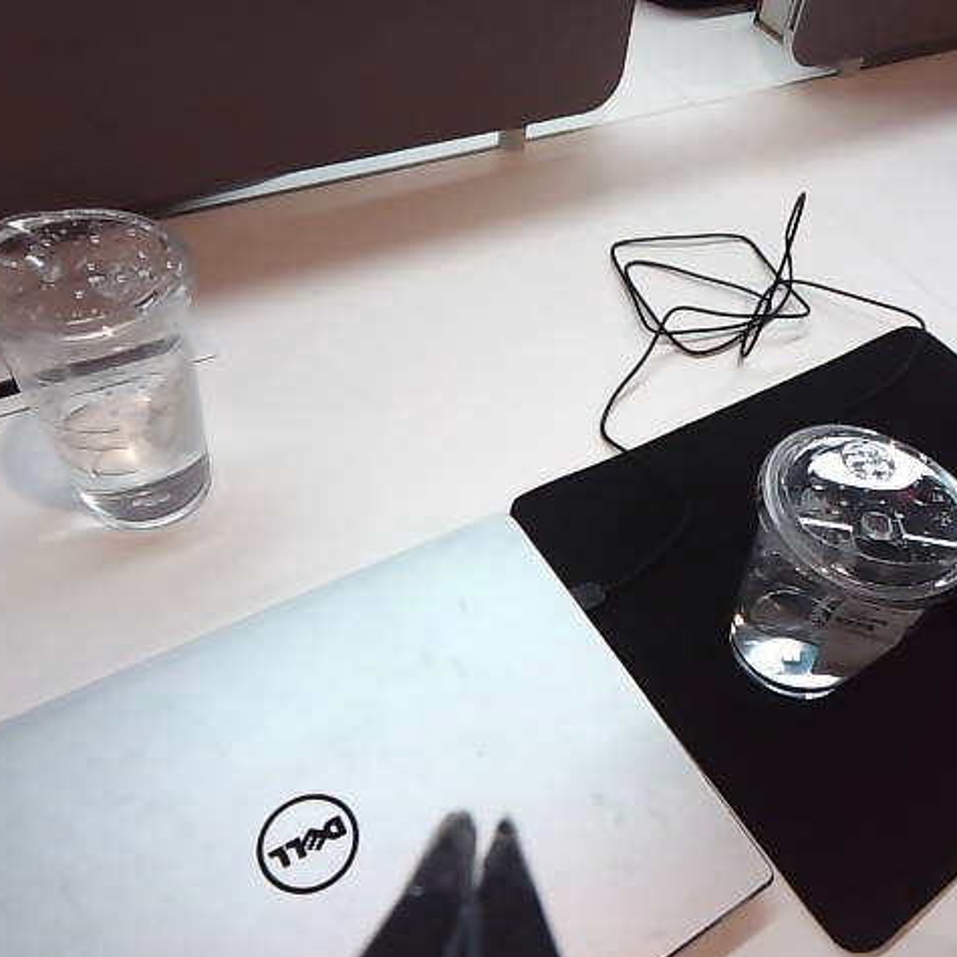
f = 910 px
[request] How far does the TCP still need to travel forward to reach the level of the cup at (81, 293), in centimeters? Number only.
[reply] 32.0
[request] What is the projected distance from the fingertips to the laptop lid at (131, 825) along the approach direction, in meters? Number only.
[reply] 0.197
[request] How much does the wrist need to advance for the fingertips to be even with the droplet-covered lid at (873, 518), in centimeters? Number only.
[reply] 27.3
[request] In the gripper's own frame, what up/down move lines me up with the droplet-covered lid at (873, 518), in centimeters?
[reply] 12.3 down
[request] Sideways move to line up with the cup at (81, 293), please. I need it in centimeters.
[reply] 20.4 to the left
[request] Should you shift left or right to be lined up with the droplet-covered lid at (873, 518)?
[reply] right
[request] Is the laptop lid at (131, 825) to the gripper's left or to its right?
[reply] left
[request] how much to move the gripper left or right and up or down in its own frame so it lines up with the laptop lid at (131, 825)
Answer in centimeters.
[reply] 17.3 to the left, 22.6 down
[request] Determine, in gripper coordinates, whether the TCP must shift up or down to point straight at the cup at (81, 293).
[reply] down
